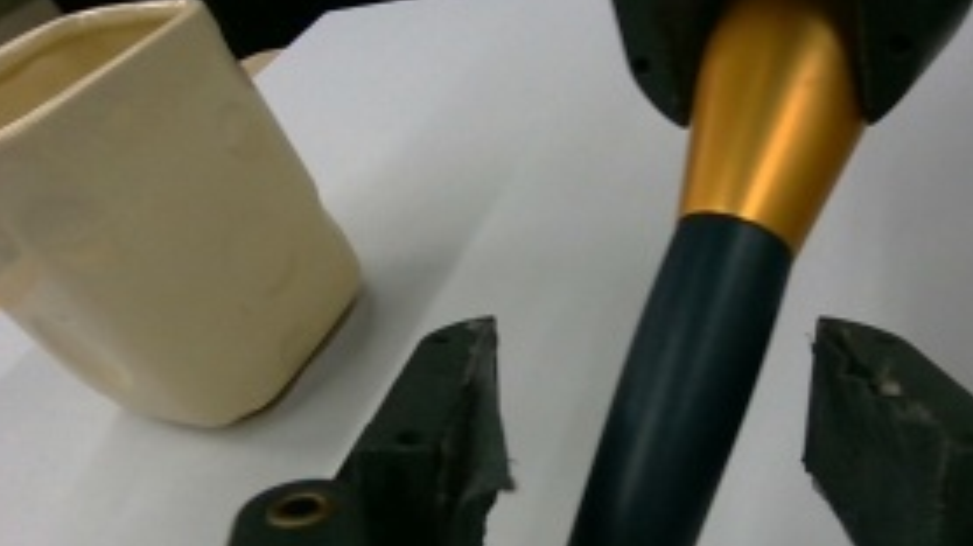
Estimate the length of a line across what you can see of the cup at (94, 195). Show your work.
Actual size ≈ 13.5 cm
Edge pixels: (4, 48), (233, 421)
Size in the image = √((233 - 4)² + (421 - 48)²) = 438 px
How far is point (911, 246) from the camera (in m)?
0.232
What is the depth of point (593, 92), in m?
0.358
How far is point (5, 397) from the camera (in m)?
0.299
